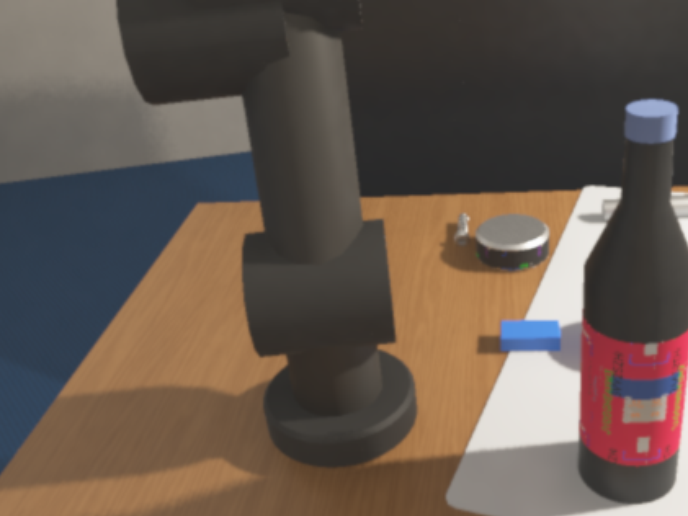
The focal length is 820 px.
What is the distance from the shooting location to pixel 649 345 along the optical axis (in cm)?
53.9

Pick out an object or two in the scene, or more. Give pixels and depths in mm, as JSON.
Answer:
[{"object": "can", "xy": [512, 242], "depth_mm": 919}, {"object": "block", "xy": [530, 335], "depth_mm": 788}, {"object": "bottle", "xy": [638, 324], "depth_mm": 533}]

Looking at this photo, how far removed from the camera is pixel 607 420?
58.4 centimetres

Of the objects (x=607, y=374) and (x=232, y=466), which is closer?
(x=607, y=374)

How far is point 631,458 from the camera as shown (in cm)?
59.0

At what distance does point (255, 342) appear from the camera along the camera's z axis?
64.6cm

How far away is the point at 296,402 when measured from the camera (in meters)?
0.719

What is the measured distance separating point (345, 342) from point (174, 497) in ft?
0.647

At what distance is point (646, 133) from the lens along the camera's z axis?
0.492 m

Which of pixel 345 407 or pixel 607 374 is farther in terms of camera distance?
pixel 345 407

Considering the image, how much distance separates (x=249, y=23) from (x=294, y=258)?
0.575 feet

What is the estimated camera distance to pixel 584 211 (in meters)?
1.033

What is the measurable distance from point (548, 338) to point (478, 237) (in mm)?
196

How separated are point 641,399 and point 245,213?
2.310 feet

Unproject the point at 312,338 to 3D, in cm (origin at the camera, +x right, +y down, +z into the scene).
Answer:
(-2.4, 6.4, 64.6)

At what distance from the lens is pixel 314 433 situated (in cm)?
68.0

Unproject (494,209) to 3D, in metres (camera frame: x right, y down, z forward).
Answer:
(0.197, -0.063, 1.072)
